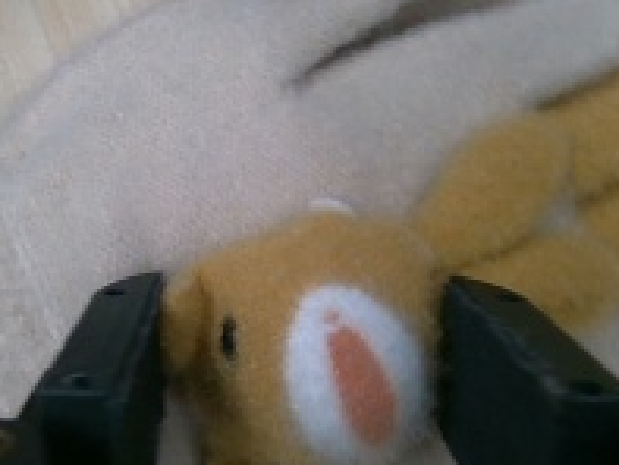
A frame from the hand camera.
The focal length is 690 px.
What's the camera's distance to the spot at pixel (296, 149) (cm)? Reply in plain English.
Maybe 11.4cm.

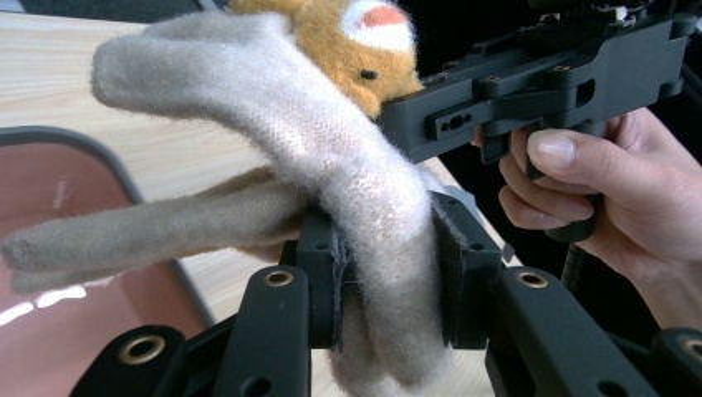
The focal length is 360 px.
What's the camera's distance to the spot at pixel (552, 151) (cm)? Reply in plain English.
Maybe 13.9cm.

